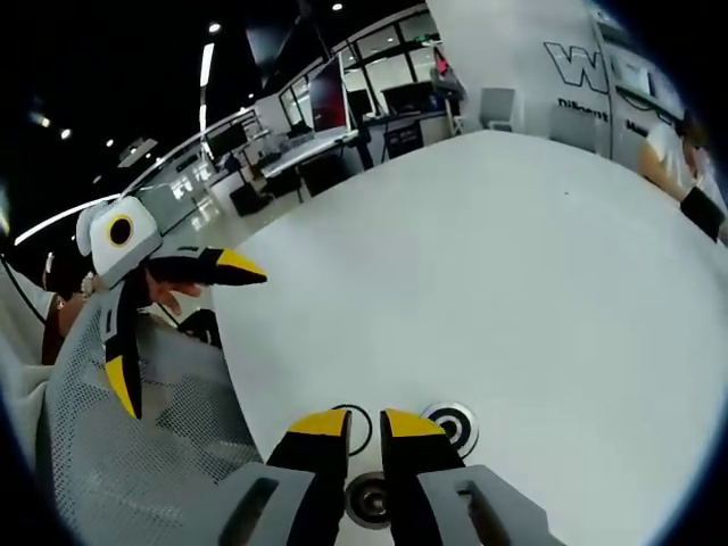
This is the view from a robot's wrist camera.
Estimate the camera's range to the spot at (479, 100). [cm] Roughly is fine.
148
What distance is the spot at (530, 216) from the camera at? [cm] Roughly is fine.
29
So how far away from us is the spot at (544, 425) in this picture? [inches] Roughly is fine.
5
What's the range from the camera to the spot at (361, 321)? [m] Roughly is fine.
0.24
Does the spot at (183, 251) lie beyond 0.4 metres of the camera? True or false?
false
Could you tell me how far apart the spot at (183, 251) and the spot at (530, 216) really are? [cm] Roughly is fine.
44
